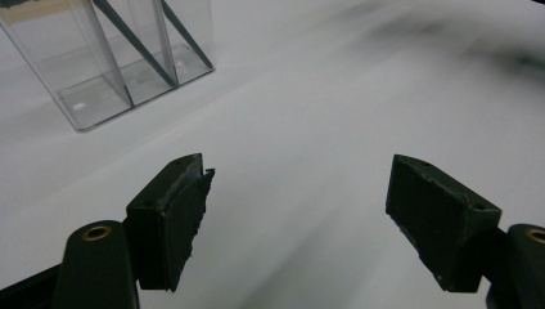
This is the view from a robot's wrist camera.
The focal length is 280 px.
the sticks at [138, 44] camera depth ... 0.20 m.
camera-to-container at [109, 58] distance ... 0.19 m.
point [476, 184] depth (from camera) ... 0.21 m.
point [0, 223] distance from lens ... 0.16 m.
estimated depth of point [351, 80] ... 0.27 m.
point [237, 140] z distance from camera ... 0.22 m.
